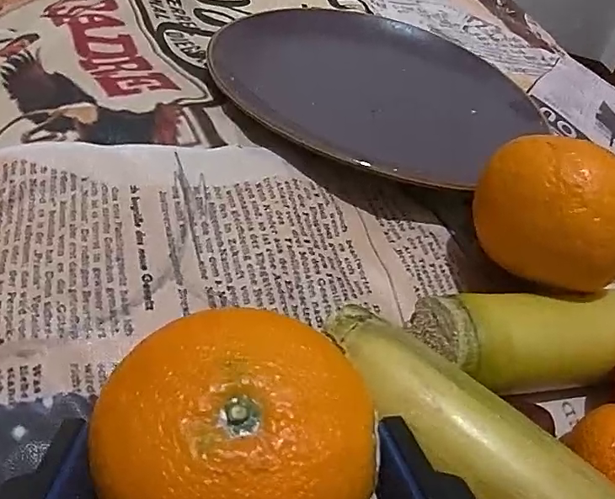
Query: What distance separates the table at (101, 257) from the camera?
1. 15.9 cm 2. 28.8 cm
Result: 1. 15.9 cm
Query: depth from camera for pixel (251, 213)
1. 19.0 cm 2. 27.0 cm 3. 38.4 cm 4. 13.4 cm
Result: 1. 19.0 cm
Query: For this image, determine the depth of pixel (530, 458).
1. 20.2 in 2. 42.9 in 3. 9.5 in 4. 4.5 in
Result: 4. 4.5 in
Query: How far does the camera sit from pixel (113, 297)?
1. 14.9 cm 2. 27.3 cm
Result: 1. 14.9 cm
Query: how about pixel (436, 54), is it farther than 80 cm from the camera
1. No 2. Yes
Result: 1. No
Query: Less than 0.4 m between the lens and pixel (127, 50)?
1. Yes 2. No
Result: 1. Yes
